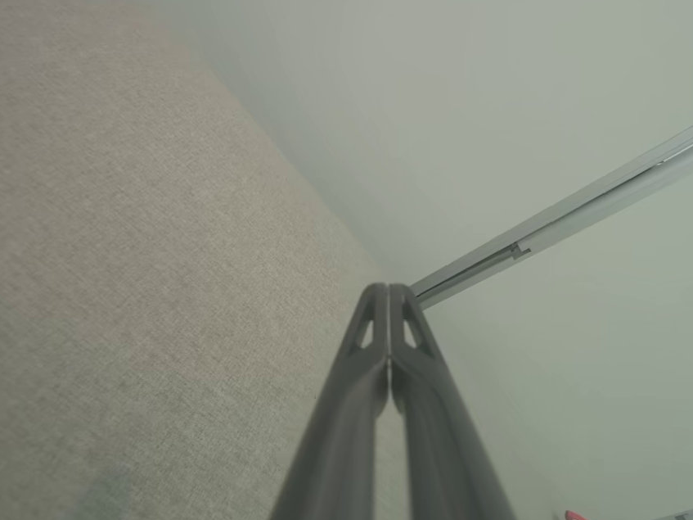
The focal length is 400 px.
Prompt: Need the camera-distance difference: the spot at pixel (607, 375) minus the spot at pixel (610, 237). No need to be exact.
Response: Around 135 millimetres

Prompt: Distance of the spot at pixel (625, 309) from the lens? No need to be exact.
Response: Around 732 millimetres

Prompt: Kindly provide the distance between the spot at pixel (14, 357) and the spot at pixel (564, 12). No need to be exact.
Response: Around 690 millimetres

